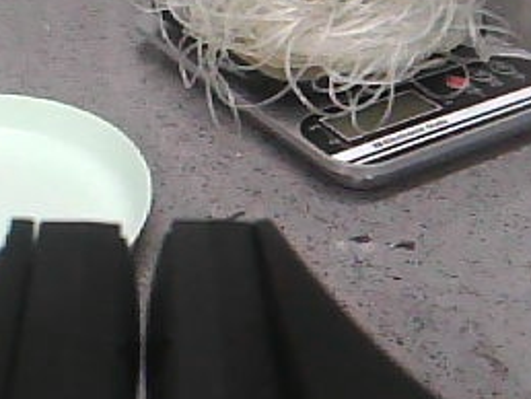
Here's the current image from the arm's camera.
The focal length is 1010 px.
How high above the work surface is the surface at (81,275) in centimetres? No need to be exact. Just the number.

19

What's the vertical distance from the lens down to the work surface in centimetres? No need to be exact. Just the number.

25

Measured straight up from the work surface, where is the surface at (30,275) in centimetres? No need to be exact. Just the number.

19

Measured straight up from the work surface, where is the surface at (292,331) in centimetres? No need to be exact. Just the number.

19

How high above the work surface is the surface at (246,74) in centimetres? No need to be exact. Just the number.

3

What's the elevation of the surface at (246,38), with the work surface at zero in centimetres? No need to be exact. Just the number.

5

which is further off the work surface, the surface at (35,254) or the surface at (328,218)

surface at (35,254)

